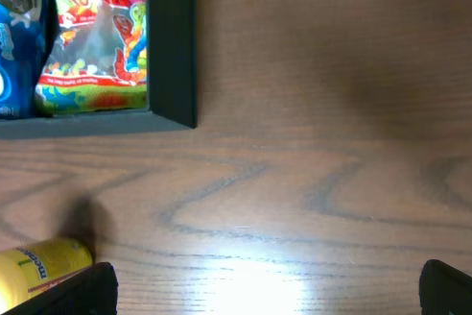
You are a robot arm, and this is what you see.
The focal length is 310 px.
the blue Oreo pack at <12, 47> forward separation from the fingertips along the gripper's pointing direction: 8 inches
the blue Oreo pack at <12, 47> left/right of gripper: Left
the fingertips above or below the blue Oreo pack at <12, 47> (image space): Below
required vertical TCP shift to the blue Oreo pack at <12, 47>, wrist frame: Up: 2 inches
